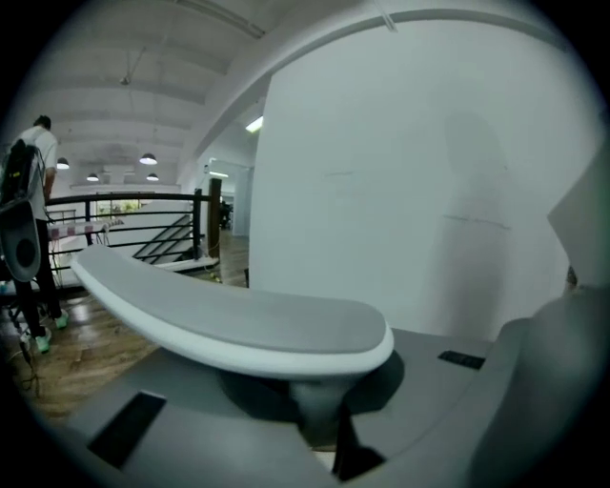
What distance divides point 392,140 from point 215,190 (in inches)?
80.64

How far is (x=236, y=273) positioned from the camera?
5.993 ft

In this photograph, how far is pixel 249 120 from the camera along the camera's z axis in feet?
7.403

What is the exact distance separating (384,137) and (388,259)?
18.96 inches

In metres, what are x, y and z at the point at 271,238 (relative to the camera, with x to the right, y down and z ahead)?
(-0.226, -0.031, 0.904)

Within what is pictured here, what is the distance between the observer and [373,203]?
51.8cm

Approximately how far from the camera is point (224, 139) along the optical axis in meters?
2.754

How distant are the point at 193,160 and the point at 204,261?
2812 mm

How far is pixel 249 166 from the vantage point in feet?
12.780

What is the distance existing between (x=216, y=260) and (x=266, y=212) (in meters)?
1.537

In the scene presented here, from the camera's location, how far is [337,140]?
1.869ft

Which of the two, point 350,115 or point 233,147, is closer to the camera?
point 350,115

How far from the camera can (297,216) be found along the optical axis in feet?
2.474

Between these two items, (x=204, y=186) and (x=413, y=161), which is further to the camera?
(x=204, y=186)

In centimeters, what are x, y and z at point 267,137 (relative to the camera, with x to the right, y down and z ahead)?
(-27.6, -74.9, 86.3)

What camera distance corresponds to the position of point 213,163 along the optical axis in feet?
10.819

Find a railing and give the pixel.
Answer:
(143, 197)
